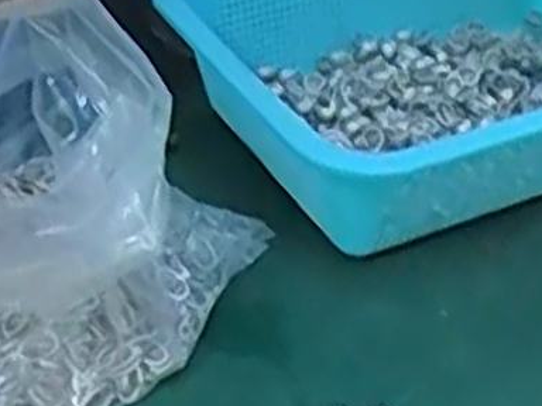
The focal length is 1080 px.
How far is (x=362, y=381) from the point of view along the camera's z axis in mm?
414

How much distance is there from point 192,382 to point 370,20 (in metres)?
0.253

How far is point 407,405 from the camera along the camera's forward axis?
40.6 centimetres

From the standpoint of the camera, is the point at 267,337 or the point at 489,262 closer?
the point at 267,337

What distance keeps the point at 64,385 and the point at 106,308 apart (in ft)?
0.106

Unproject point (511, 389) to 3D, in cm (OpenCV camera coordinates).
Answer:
(9.1, 7.1, 41.7)

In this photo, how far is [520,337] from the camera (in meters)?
0.441

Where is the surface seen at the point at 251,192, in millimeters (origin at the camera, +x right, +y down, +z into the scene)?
(-9, -5, 503)

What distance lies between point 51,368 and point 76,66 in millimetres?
118

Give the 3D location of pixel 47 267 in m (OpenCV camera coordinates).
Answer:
(-0.077, 0.022, 0.368)

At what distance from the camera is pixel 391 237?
458 mm

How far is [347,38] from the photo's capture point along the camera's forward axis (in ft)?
1.889

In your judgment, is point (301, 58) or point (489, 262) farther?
point (301, 58)

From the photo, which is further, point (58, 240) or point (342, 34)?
point (342, 34)

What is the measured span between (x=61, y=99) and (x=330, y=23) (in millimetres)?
200

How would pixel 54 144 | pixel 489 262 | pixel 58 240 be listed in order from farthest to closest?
pixel 489 262
pixel 54 144
pixel 58 240

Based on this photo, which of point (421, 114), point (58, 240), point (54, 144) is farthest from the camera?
point (421, 114)

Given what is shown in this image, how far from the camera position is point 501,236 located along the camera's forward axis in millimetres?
490

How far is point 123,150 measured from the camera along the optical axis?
36.7 cm

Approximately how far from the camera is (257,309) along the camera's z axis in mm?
440

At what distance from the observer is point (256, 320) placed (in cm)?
43.5

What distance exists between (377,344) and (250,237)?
0.249 ft
